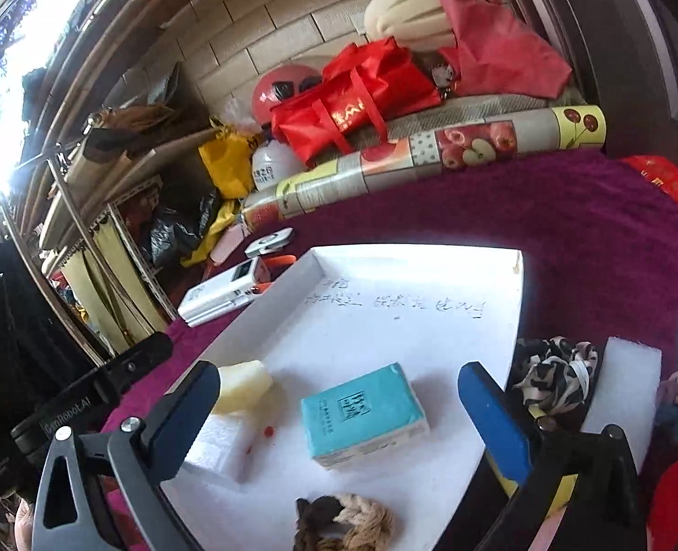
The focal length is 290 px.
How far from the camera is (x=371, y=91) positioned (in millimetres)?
528

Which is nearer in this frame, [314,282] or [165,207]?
[314,282]

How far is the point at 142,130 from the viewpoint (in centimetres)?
69.1

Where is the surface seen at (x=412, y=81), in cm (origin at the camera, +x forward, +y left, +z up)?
(52.8, -16.9, 44.7)

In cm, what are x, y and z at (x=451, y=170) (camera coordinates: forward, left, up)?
(50.0, -21.9, 20.5)

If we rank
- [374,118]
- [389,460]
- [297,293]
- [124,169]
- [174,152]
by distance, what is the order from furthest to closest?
1. [174,152]
2. [124,169]
3. [374,118]
4. [297,293]
5. [389,460]

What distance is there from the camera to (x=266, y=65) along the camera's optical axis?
815mm

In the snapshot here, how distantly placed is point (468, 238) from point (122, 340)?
5.701 feet

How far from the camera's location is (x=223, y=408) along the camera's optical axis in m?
0.192

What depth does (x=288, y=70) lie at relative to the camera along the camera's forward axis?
2.221ft

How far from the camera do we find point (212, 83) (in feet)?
2.879

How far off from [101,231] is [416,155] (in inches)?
46.01

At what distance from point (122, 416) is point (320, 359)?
307 millimetres

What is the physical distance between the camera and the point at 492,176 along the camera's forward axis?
1.388ft

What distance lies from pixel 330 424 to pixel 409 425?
0.048 metres

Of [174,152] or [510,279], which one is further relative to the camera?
[174,152]

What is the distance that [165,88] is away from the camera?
77.2 cm
